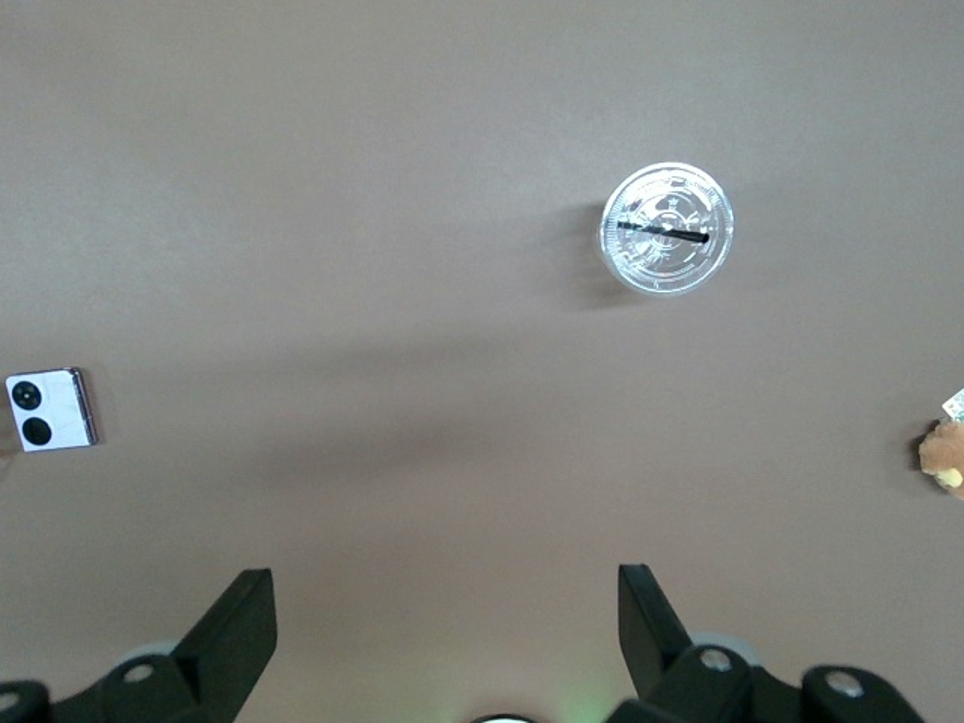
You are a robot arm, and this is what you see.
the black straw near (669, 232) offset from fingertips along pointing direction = 27.9 centimeters
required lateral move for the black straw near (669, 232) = Right
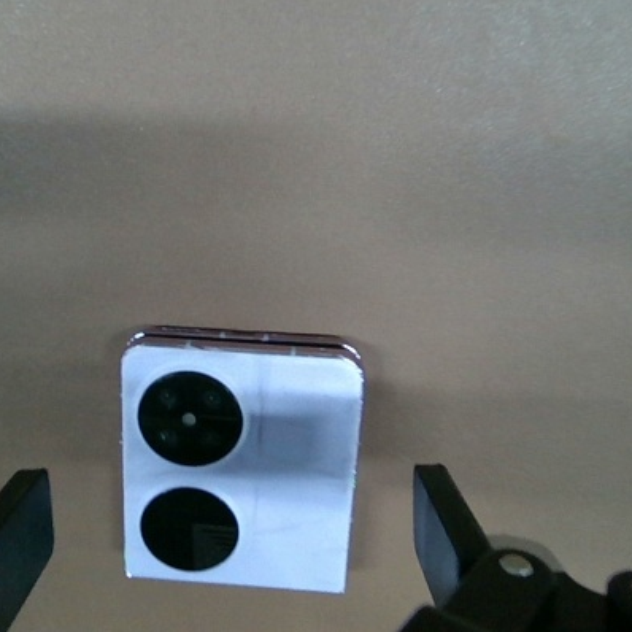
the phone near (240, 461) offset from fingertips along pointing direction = 2.1 centimeters
